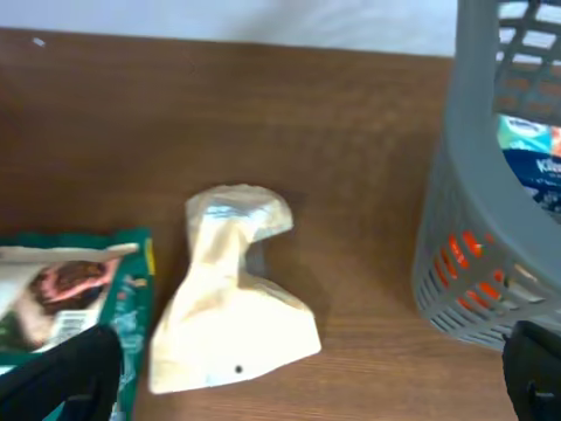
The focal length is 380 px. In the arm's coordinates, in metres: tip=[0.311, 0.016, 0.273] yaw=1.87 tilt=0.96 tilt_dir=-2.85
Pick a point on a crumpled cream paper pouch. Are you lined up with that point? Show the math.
Crumpled cream paper pouch: at (235, 310)
Spot straight below the gripper: (317, 399)
Gap right in the picture ~ -0.073 m
Gap up in the picture ~ 0.066 m
Picture right, in the arm's axes = (cos(yaw), sin(yaw)) = (cos(1.87), sin(1.87)) = (-0.295, 0.956)
Picture up, in the arm's axes = (-sin(yaw), cos(yaw)) = (-0.956, -0.295)
Move = gap right * picture right + gap up * picture up = -0.073 * (-0.295, 0.956) + 0.066 * (-0.956, -0.295) = (-0.042, -0.089) m
Goal = tip + move = (0.311, 0.016) + (-0.042, -0.089) = (0.269, -0.073) m
Distance to move = sqrt((-0.042)**2 + (-0.089)**2) = 0.098 m
Lined up (within 0.02 m)? 0.098 >= 0.02, so no
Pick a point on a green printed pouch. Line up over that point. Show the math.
Green printed pouch: at (54, 291)
Spot straight below the gripper: (317, 399)
Gap right in the picture ~ -0.223 m
Gap up in the picture ~ 0.075 m
Picture right, in the arm's axes = (cos(yaw), sin(yaw)) = (cos(1.87), sin(1.87)) = (-0.295, 0.956)
Picture up, in the arm's axes = (-sin(yaw), cos(yaw)) = (-0.956, -0.295)
Move = gap right * picture right + gap up * picture up = -0.223 * (-0.295, 0.956) + 0.075 * (-0.956, -0.295) = (-0.006, -0.235) m
Goal = tip + move = (0.311, 0.016) + (-0.006, -0.235) = (0.305, -0.219) m
Distance to move = sqrt((-0.006)**2 + (-0.235)**2) = 0.235 m
Lined up already (within 0.02 m)? 0.235 >= 0.02, so no
